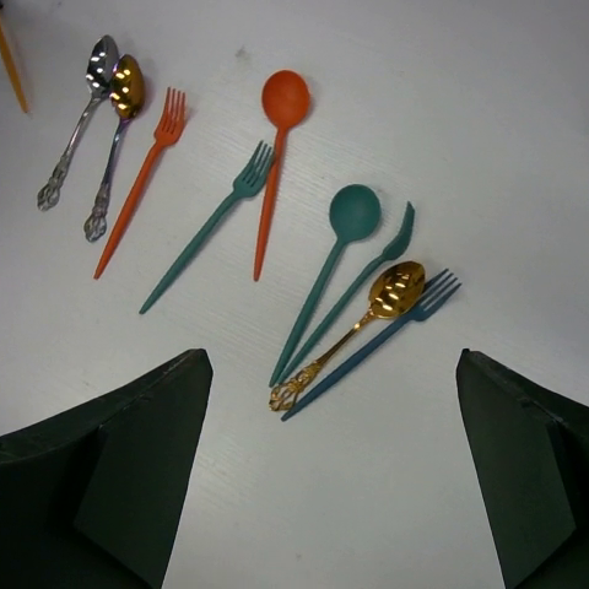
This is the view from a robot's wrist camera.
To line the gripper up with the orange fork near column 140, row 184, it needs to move 166 millimeters left.
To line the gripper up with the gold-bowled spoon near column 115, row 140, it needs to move 192 millimeters left.
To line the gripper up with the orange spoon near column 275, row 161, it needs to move 48 millimeters left.
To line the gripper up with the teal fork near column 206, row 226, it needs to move 105 millimeters left.
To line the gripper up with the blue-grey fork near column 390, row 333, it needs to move 46 millimeters right.
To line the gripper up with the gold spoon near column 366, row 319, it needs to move 27 millimeters right.
